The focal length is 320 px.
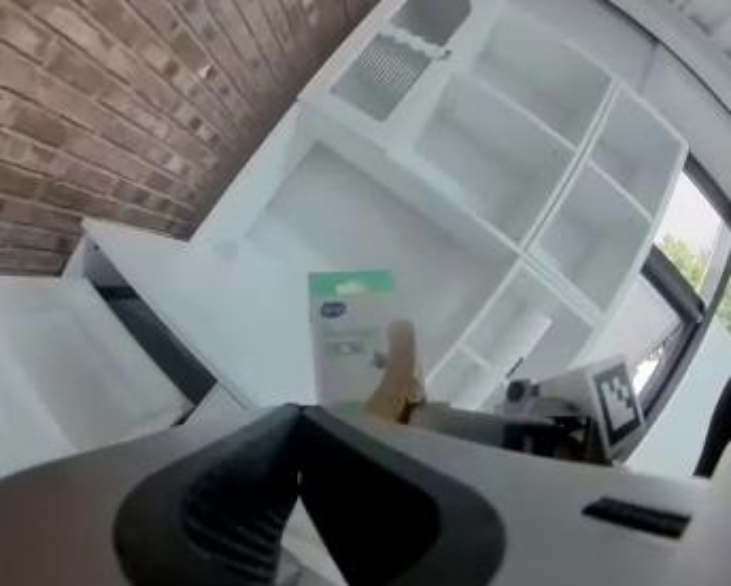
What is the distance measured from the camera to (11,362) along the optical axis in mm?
307

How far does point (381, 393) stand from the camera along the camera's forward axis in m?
0.21

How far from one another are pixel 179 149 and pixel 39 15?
475 millimetres

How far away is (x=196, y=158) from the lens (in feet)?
2.50

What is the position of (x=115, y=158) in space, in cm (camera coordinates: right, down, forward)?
(-53.2, -28.7, 52.0)

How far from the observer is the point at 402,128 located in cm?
75.3

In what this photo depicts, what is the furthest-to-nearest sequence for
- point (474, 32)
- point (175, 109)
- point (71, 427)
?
point (474, 32) → point (175, 109) → point (71, 427)

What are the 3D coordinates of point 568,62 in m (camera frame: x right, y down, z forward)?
(0.660, -0.669, 0.793)

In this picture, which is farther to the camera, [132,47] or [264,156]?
[264,156]

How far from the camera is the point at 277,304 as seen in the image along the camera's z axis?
3.285 ft

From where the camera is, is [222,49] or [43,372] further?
[222,49]

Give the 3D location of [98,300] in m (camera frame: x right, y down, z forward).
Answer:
(-0.500, 0.028, 0.482)

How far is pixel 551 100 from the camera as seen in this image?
0.97 m

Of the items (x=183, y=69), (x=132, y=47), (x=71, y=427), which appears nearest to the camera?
(x=71, y=427)

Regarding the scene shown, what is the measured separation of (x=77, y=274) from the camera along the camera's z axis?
48.1 centimetres

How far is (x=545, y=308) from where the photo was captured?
0.93m

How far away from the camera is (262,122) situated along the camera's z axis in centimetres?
91.0

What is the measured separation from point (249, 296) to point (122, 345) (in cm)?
40.1

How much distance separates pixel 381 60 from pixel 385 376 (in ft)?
2.88

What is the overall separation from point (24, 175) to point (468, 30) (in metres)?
1.14

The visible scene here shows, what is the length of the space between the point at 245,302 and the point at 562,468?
0.80m

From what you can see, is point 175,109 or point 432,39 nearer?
point 175,109

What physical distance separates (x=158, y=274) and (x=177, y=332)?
0.16m
